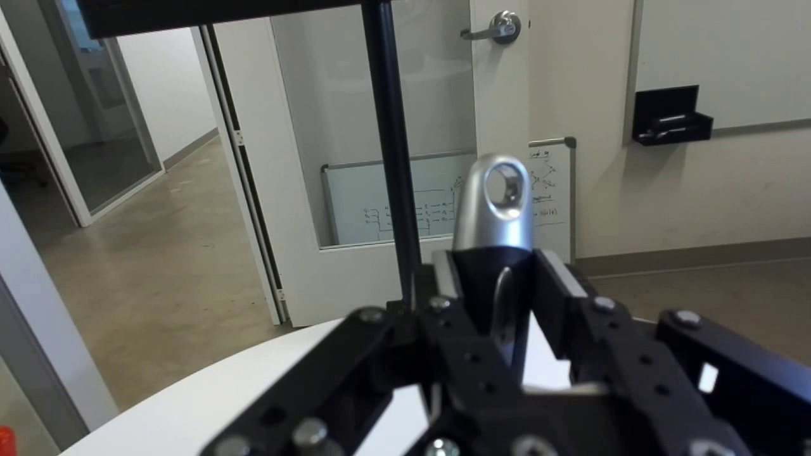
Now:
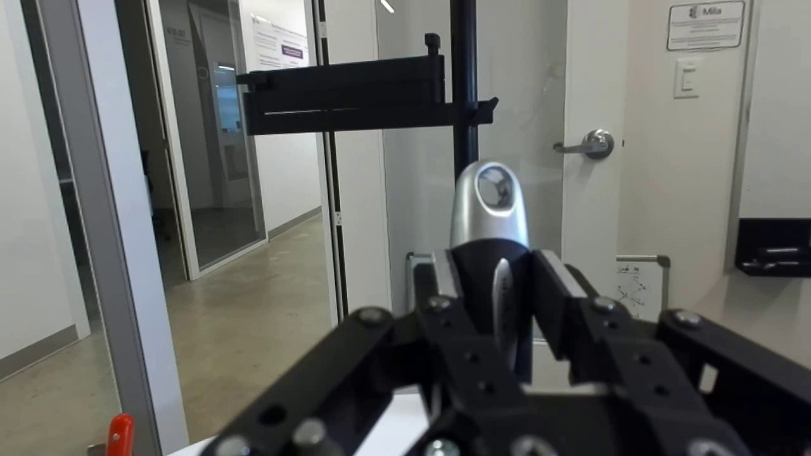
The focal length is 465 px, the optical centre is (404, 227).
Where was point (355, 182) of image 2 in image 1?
[250, 95]
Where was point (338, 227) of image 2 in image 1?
[241, 147]
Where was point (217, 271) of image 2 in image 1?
[113, 212]
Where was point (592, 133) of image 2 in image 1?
[498, 15]
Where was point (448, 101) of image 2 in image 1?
out of view
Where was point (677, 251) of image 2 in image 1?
[582, 131]
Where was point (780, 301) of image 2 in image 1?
[670, 166]
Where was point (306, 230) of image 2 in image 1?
[207, 154]
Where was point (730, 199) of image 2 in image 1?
[627, 74]
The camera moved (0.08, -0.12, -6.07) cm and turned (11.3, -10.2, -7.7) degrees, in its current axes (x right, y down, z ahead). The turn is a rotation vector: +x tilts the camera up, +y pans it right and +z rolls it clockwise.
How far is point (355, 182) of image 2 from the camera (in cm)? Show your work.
Same point in image 1: (250, 95)
Lens distortion: small
With the camera's turn undone = (250, 95) rotated by (-11.3, 10.2, 7.7) degrees = (353, 181)
Parallax in x = 353 - 355 = -2 px, too small to triangulate
Depth by eye ~ 172.7 cm
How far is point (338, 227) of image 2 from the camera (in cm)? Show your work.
Same point in image 1: (241, 147)
Lens distortion: small
With the camera's turn undone = (241, 147) rotated by (-11.3, 10.2, 7.7) degrees = (337, 226)
Parallax in x = 337 - 338 = -1 px, too small to triangulate
Depth by eye ~ 181.7 cm
